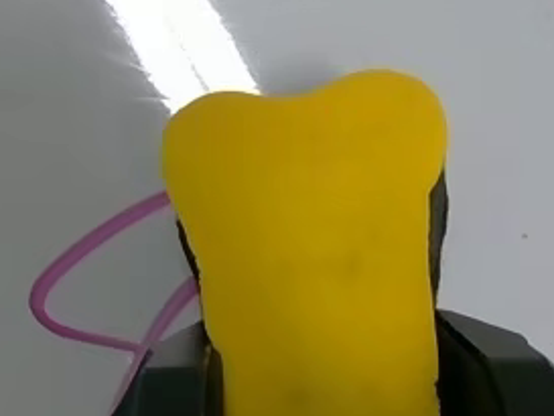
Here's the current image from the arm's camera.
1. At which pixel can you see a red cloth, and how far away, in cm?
Not visible
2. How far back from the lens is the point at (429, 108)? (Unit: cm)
Approximately 9 cm
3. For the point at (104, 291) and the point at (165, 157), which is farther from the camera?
The point at (104, 291)
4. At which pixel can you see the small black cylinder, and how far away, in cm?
Small black cylinder not visible
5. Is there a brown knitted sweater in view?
Nope
